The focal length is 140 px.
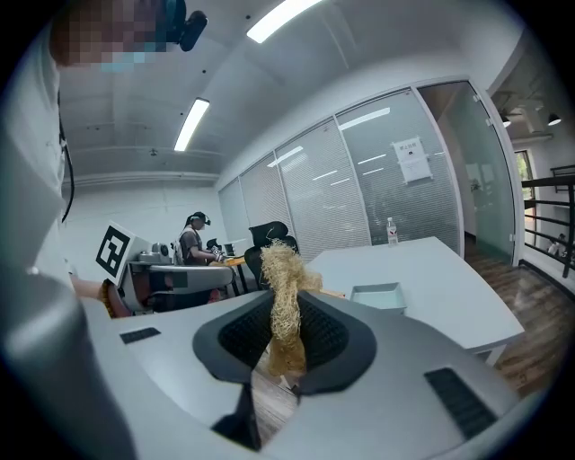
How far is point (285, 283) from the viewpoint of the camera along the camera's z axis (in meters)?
0.102

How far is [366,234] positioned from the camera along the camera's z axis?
1.512m

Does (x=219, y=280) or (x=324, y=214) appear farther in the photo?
(x=324, y=214)

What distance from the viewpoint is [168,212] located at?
2.495 m

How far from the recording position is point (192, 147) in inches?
91.98

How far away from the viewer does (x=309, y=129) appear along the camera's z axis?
67.26 inches

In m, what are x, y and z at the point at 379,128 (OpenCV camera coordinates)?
(1.035, -1.123, 1.197)

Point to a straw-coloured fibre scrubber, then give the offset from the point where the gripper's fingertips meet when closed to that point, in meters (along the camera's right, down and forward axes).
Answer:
(283, 296), offset (0.003, 0.000, -0.010)

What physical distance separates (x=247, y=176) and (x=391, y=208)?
8.155ft

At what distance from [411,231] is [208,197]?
408.5 centimetres

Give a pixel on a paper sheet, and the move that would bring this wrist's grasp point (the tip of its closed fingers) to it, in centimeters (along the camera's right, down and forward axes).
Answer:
(409,160), offset (128.6, -76.2, 98.6)

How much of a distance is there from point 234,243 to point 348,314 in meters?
2.110

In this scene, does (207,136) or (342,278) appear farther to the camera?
(207,136)

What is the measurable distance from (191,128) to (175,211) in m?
1.951

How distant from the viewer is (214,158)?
10.048 feet

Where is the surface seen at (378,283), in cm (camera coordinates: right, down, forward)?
(39.1, 24.8, 51.0)

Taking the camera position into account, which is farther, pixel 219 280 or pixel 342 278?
pixel 342 278

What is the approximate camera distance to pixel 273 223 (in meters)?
1.083

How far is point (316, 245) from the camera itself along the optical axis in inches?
76.17
